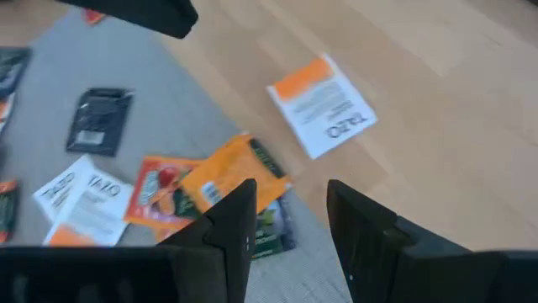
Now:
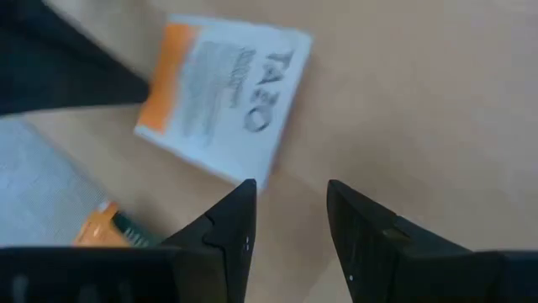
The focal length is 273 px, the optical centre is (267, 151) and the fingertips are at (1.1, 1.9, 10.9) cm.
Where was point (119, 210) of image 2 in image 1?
[252, 138]
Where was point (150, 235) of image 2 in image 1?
[273, 158]
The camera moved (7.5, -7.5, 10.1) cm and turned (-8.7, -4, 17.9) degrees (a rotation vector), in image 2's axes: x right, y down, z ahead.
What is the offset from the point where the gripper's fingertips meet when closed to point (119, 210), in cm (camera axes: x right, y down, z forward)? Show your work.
Match in image 1: (252, 138)
Lens distortion: small
With the camera's turn undone = (252, 138) rotated by (8.7, 4, -17.9) degrees = (261, 99)
Parallax in x = 261 − 119 = 142 px
Pixels from centre = 261 − 267 = -6 px
Depth = (focal length × move right − pixels from centre × move ahead) ÷ parallax = (273 × 7.5 − (-6) × 10.1) ÷ 142 = (2047.5 − (-60.6)) ÷ 142 = 2108.1 ÷ 142 = 14.8 cm
Right of the camera = (x − centre x) × depth ÷ focal length = (119 − 267) × 14.8 ÷ 273 = -8.0 cm
Down from the camera = (y − centre y) × depth ÷ focal length = (210 − 151) × 14.8 ÷ 273 = 3.2 cm
From the fingertips = (right, down, depth) − fingertips = (-8.0, 3.2, 14.8) − (1.1, 1.9, 10.9) = (-9.1, 1.3, 3.9) cm
Between the fingers? no
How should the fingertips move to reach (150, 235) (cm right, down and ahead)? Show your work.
Match in image 1: (273, 158)
Lens distortion: small
With the camera's turn undone = (273, 158) rotated by (8.7, 4, -17.9) degrees = (287, 112)
Parallax in x = 287 − 150 = 137 px
Pixels from centre = 287 − 267 = 20 px
Depth = (focal length × move right − pixels from centre × move ahead) ÷ parallax = (273 × 7.5 − 20 × 10.1) ÷ 137 = (2047.5 − 202) ÷ 137 = 1845.5 ÷ 137 = 13.5 cm
Right of the camera = (x − centre x) × depth ÷ focal length = (150 − 267) × 13.5 ÷ 273 = -5.8 cm
Down from the camera = (y − centre y) × depth ÷ focal length = (235 − 151) × 13.5 ÷ 273 = 4.2 cm
From the fingertips = (right, down, depth) − fingertips = (-5.8, 4.2, 13.5) − (1.1, 1.9, 10.9) = (-6.9, 2.3, 2.6) cm
Between the fingers? no
